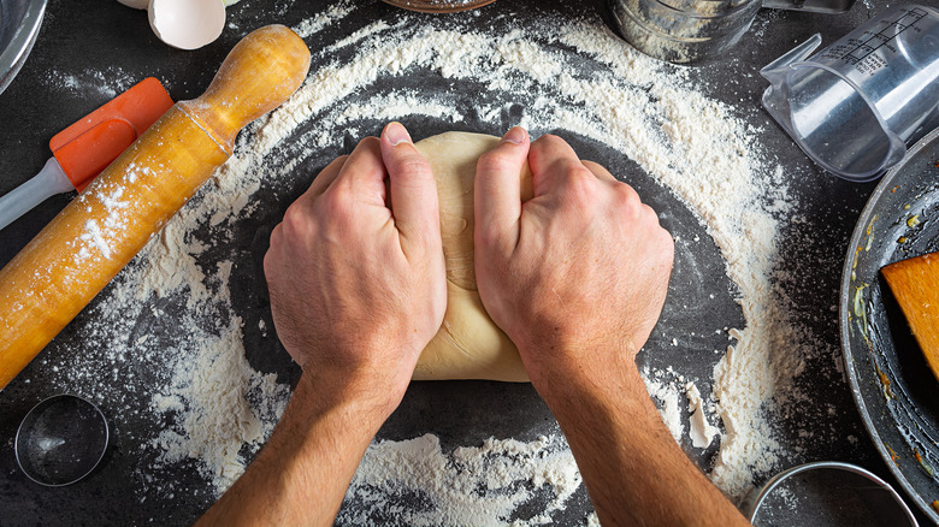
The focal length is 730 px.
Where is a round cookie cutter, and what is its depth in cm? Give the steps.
Location: (61, 440)
Edges: (23, 472), (98, 408)
Span in pixels = sqrt((98 - 23)**2 + (472 - 408)**2) = 99 px
Actual span ~ 5.6 cm
Distance from the camera = focal length * actual span / span in pixels = 730 * 5.6 / 99 = 41.3 cm
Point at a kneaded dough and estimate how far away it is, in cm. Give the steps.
Location: (465, 306)
Edges: (458, 132), (472, 378)
Span in pixels = sqrt((472 - 458)**2 + (378 - 132)**2) = 246 px
Actual span ~ 13.1 cm
Distance from the camera = focal length * actual span / span in pixels = 730 * 13.1 / 246 = 38.9 cm
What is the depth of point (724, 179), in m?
0.449
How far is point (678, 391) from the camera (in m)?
0.439
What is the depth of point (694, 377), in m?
0.441
